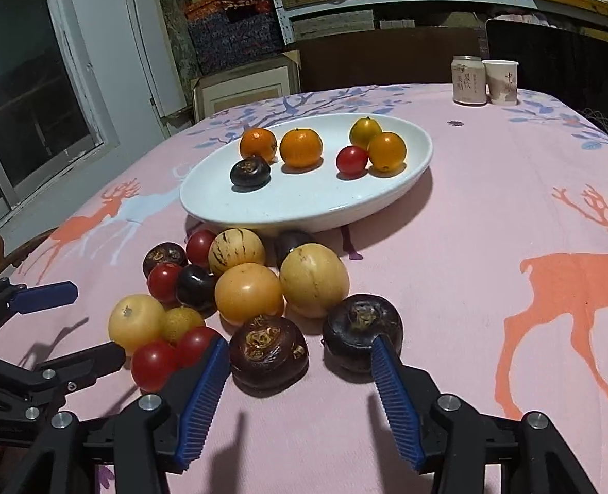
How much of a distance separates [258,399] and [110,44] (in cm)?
171.6

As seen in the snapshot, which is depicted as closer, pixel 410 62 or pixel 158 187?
pixel 158 187

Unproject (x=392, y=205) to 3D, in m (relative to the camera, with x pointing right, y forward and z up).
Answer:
(0.076, 0.265, 0.036)

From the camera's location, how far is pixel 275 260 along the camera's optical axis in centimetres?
23.1

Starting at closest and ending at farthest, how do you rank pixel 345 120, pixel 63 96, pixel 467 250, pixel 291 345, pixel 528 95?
1. pixel 291 345
2. pixel 467 250
3. pixel 345 120
4. pixel 528 95
5. pixel 63 96

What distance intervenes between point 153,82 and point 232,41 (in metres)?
0.49

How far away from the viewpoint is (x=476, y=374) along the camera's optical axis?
0.13 meters

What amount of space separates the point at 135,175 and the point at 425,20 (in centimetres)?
137.3

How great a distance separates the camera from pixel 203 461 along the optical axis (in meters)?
0.12

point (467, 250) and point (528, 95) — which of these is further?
point (528, 95)

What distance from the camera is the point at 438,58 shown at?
110.1 cm

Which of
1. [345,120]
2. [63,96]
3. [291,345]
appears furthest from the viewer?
[63,96]

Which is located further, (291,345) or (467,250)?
(467,250)

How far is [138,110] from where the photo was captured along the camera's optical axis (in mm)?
1366

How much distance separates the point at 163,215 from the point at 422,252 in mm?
286

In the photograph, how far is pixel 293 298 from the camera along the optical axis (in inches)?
6.69

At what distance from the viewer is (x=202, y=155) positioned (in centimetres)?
48.9

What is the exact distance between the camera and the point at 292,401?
144mm

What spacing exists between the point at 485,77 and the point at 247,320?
0.58m

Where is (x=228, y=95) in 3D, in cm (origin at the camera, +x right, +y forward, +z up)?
(-39.7, 150.3, 80.4)

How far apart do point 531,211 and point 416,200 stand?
0.346 feet

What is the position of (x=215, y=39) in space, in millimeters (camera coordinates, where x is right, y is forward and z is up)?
(-502, 1481, 1193)

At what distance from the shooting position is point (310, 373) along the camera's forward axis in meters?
0.16
